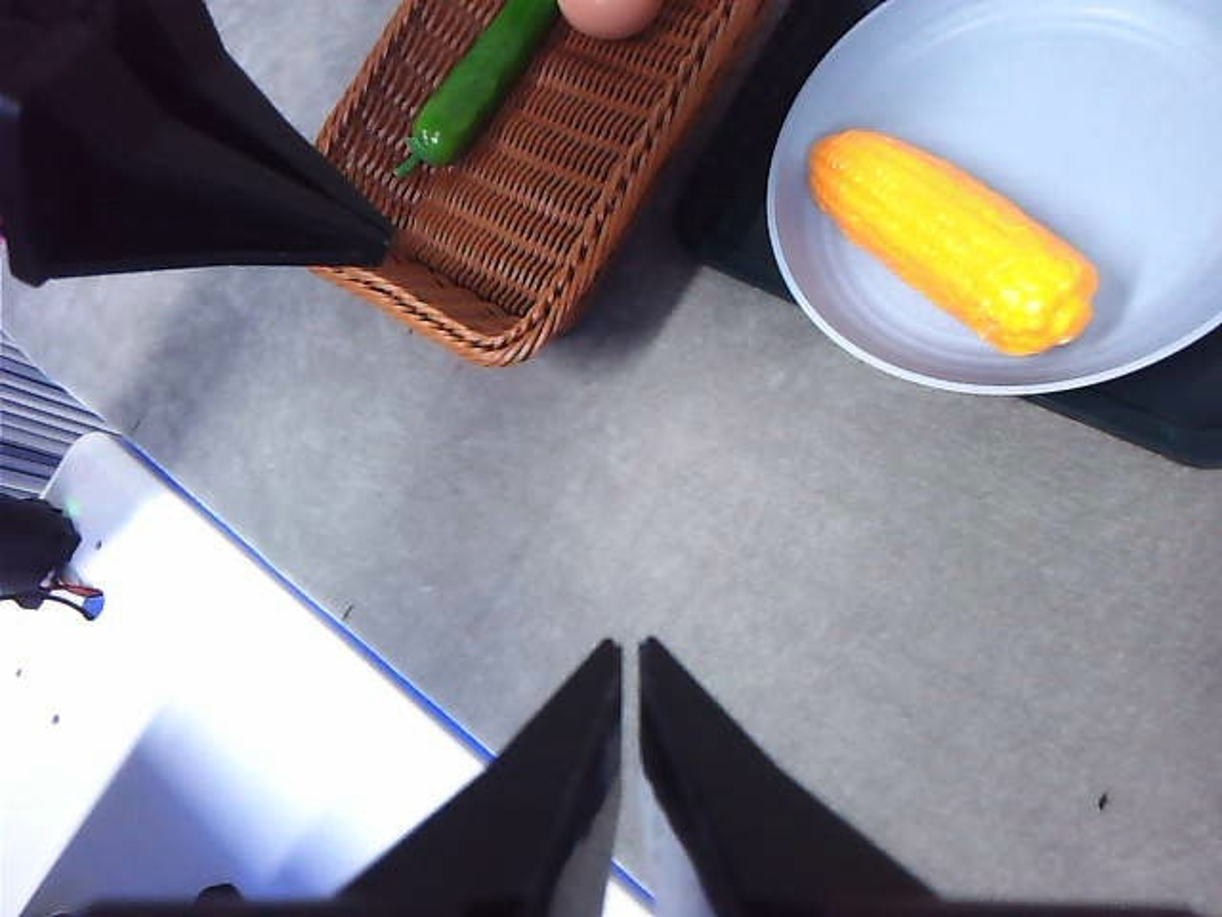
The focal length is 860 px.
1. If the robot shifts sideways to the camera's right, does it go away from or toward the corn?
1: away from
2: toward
2
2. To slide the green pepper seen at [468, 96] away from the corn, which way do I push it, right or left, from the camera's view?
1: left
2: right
1
